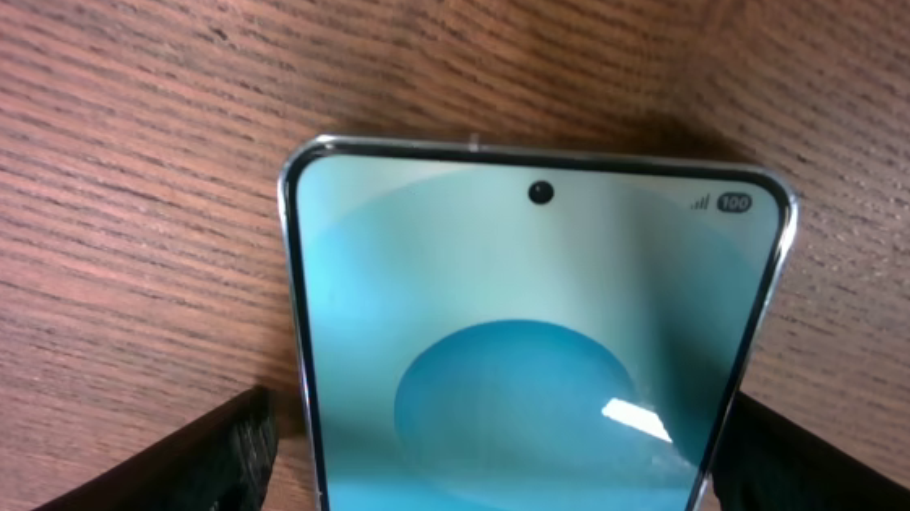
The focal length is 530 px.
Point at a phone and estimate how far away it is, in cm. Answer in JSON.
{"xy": [534, 286], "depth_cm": 7.2}
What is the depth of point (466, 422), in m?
0.082
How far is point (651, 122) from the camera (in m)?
0.075
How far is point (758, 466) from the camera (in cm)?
7.9
